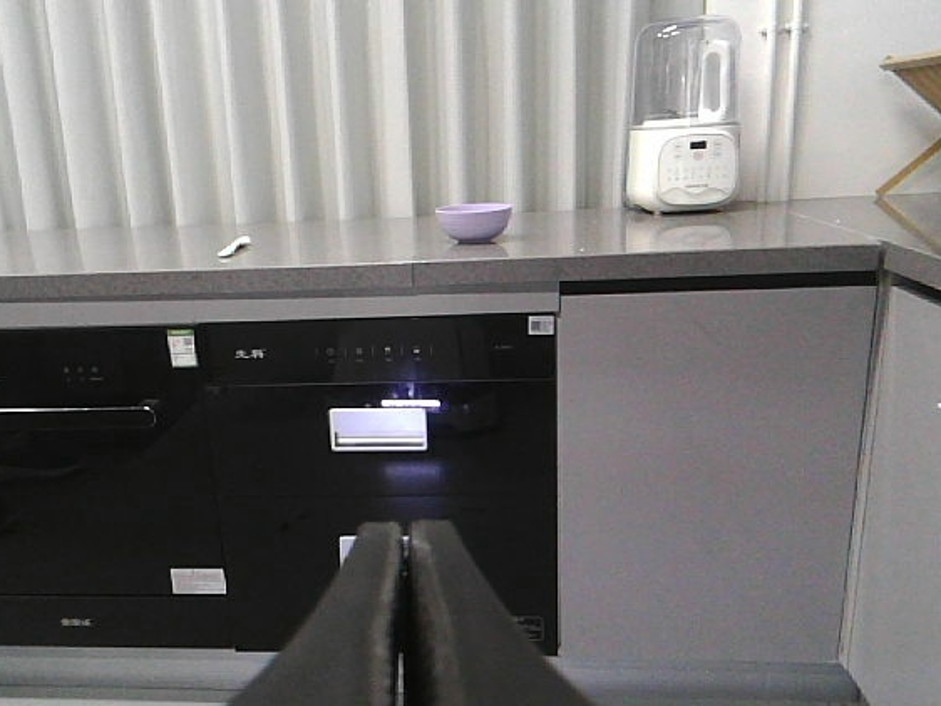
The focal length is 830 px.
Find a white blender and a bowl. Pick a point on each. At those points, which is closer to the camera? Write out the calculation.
White blender: pixel (685, 129), depth ≈ 158.1 cm
Bowl: pixel (466, 221), depth ≈ 138.5 cm
Comparison: 138.5 < 158.1
Closer: bowl
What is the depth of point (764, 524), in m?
1.356
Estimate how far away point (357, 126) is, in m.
1.865
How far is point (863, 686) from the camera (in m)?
1.340
